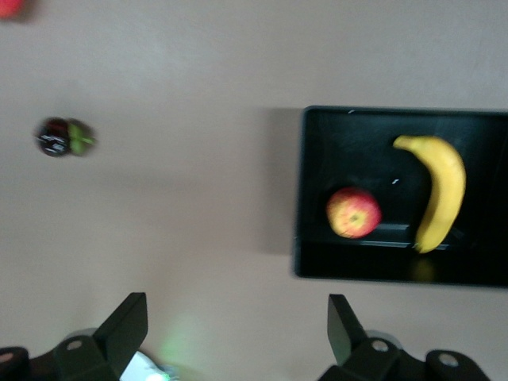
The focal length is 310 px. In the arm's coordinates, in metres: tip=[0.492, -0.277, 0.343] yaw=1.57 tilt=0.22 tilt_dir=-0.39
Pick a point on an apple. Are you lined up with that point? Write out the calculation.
Apple: pixel (353, 212)
Spot straight below the gripper: (267, 169)
Gap right in the image ≈ 0.125 m
Gap up in the image ≈ -0.050 m
Image right, in the arm's axes = (cos(yaw), sin(yaw)) = (cos(1.57), sin(1.57)) = (0.001, 1.000)
Image up, in the arm's axes = (-sin(yaw), cos(yaw)) = (-1.000, 0.001)
Move = gap right * image right + gap up * image up = 0.125 * (0.001, 1.000) + (-0.050) * (-1.000, 0.001) = (0.050, 0.125) m
New position = tip + move = (0.492, -0.277) + (0.050, 0.125) = (0.542, -0.152) m
Distance to move = sqrt(0.050^2 + 0.125^2) = 0.135 m
Lined up (within 0.02 m)? 0.135 >= 0.02, so no
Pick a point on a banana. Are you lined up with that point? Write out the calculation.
Banana: pixel (436, 154)
Spot straight below the gripper: (267, 169)
Gap right in the image ≈ 0.244 m
Gap up in the image ≈ 0.029 m
Image right, in the arm's axes = (cos(yaw), sin(yaw)) = (cos(1.57), sin(1.57)) = (0.001, 1.000)
Image up, in the arm's axes = (-sin(yaw), cos(yaw)) = (-1.000, 0.001)
Move = gap right * image right + gap up * image up = 0.244 * (0.001, 1.000) + 0.029 * (-1.000, 0.001) = (-0.029, 0.244) m
New position = tip + move = (0.492, -0.277) + (-0.029, 0.244) = (0.463, -0.033) m
Distance to move = sqrt((-0.029)^2 + 0.244^2) = 0.246 m
Lined up (within 0.02 m)? 0.246 >= 0.02, so no
